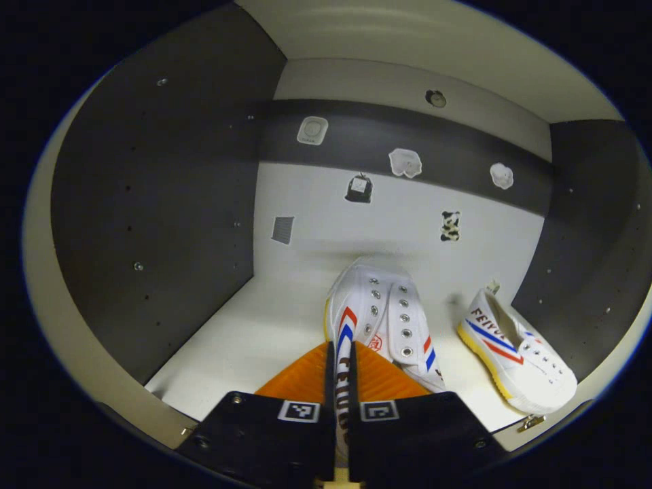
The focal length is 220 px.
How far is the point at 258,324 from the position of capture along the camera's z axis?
24.3cm

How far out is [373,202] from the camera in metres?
0.267

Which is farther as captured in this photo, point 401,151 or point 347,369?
point 401,151

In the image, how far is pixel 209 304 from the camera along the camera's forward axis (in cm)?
22.8

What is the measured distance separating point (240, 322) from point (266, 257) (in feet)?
0.384

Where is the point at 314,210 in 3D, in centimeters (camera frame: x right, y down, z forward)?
(-1.5, -5.1, 28.1)

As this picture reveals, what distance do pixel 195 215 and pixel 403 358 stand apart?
22.6 cm

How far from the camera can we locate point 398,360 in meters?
0.131

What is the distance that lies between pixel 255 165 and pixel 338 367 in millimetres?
267

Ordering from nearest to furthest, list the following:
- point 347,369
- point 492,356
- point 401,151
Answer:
point 347,369 < point 492,356 < point 401,151

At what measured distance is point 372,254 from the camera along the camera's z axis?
29.4 cm

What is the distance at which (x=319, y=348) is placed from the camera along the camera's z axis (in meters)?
0.126

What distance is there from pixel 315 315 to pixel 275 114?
31.1cm

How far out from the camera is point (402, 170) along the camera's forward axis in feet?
0.807

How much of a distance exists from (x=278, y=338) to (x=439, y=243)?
0.258 meters

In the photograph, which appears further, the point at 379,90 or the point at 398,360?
the point at 379,90

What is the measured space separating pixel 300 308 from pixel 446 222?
0.799 feet

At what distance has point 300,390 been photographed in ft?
0.256

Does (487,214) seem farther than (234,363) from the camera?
Yes

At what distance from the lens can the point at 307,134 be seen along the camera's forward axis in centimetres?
24.5

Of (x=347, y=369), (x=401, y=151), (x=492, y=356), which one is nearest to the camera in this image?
(x=347, y=369)

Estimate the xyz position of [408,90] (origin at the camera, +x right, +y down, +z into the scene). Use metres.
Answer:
(0.103, -0.231, 0.200)

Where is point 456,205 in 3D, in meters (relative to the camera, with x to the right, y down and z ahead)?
(0.177, -0.062, 0.255)
